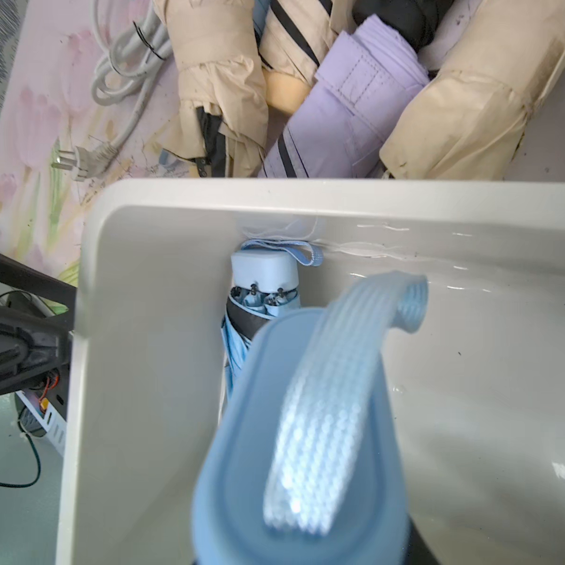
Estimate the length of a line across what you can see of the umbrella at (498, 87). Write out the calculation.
Actual size ≈ 5.6 cm
Endpoints: (448, 55), (535, 110)
Size in pixels = √((535 − 448)² + (110 − 55)²) = 103 px
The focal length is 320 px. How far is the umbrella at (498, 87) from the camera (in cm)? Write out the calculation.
Distance from the camera = focal length × actual size ÷ size in pixels = 320 × 5.6 ÷ 103 = 17.4 cm
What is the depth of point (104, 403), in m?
0.165
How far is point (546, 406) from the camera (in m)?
0.202
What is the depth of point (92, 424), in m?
0.161
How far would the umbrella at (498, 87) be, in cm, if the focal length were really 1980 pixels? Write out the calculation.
Distance from the camera = focal length × actual size ÷ size in pixels = 1980 × 5.6 ÷ 103 = 107.7 cm
